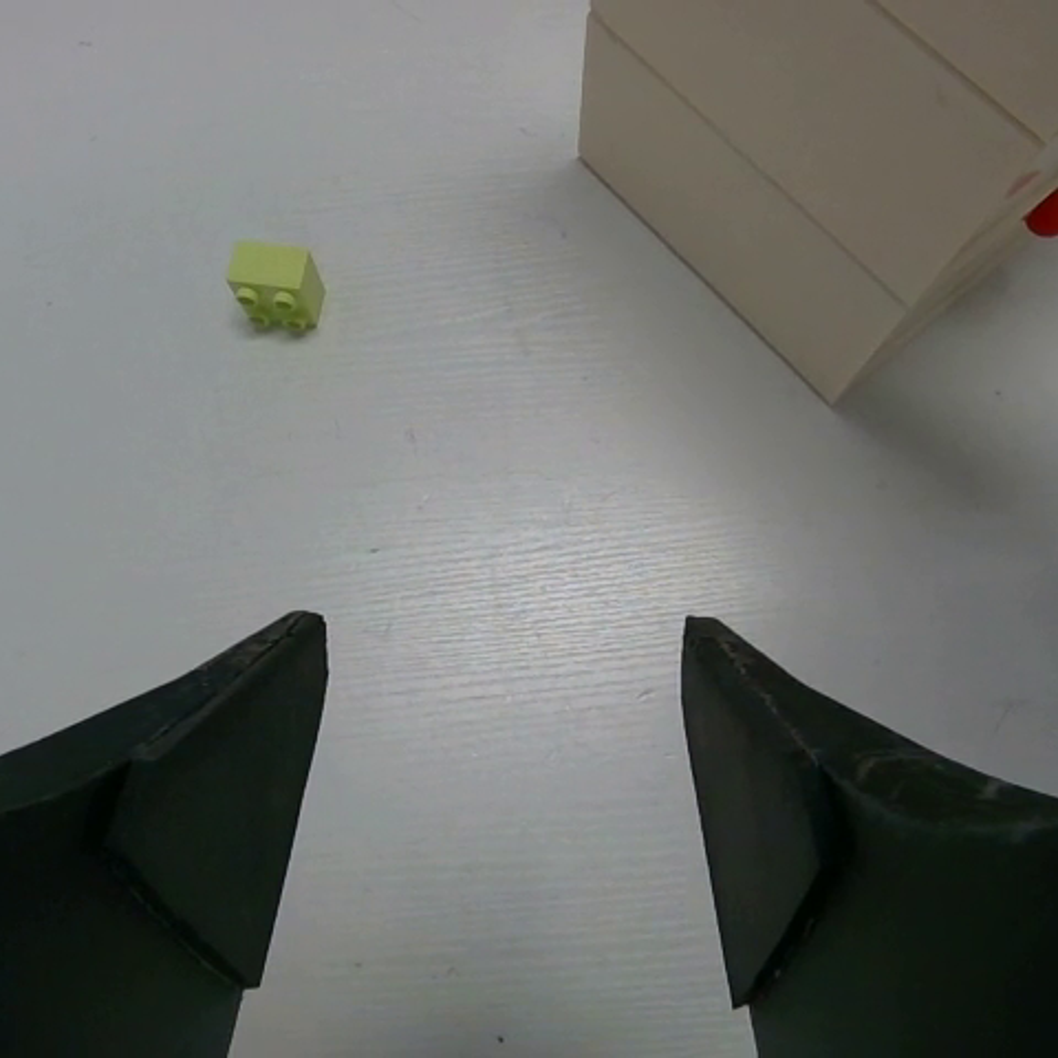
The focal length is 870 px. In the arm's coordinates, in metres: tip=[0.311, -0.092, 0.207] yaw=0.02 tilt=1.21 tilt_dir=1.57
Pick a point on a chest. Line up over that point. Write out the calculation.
Chest: at (812, 199)
Spot straight below the gripper: (500, 744)
Offset right in the image ≈ 0.104 m
Offset up in the image ≈ 0.172 m
Image right, in the arm's axes = (cos(yaw), sin(yaw)) = (cos(0.02), sin(0.02)) = (1.000, 0.020)
Image up, in the arm's axes = (-sin(yaw), cos(yaw)) = (-0.020, 1.000)
Move = offset right × image right + offset up × image up = 0.104 × (1.000, 0.020) + 0.172 × (-0.020, 1.000) = (0.101, 0.174) m
Target = tip + move = (0.311, -0.092) + (0.101, 0.174) = (0.412, 0.082) m
Length of the move = √(0.101² + 0.174²) = 0.201 m
Lined up before the move (within 0.02 m)? 0.201 ≥ 0.02, so no
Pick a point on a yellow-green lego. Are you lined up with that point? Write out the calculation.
Yellow-green lego: at (276, 287)
Spot straight below the gripper: (500, 744)
Offset right in the image ≈ -0.093 m
Offset up in the image ≈ 0.180 m
Image right, in the arm's axes = (cos(yaw), sin(yaw)) = (cos(0.02), sin(0.02)) = (1.000, 0.020)
Image up, in the arm's axes = (-sin(yaw), cos(yaw)) = (-0.020, 1.000)
Move = offset right × image right + offset up × image up = -0.093 × (1.000, 0.020) + 0.180 × (-0.020, 1.000) = (-0.097, 0.178) m
Target = tip + move = (0.311, -0.092) + (-0.097, 0.178) = (0.214, 0.086) m
Length of the move = √((-0.097)² + 0.178²) = 0.203 m
Lined up (within 0.02 m)? 0.203 ≥ 0.02, so no
